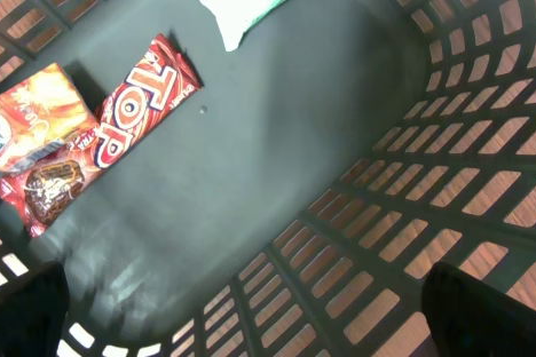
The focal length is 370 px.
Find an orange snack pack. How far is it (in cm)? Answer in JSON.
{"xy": [30, 120], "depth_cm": 22.7}
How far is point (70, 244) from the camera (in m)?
0.261
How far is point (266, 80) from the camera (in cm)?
28.6
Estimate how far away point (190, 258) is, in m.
0.270
